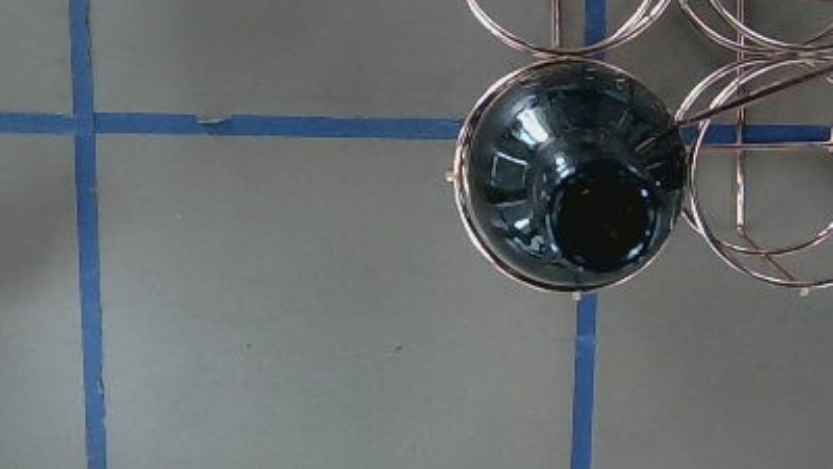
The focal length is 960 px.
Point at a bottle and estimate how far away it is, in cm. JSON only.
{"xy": [569, 171], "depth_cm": 21.3}
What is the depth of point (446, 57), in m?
0.46
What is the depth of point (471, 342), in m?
0.48
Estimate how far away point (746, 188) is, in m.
0.47
